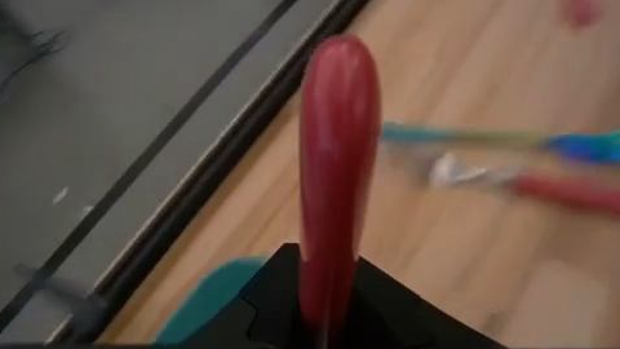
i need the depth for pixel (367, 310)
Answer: Approximately 7.3 cm.
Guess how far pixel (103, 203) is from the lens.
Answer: About 154.9 cm.
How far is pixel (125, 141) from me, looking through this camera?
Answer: Around 172.3 cm.
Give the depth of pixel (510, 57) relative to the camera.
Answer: 39.2 cm or so.
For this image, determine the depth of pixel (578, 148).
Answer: 32.5 cm or so.
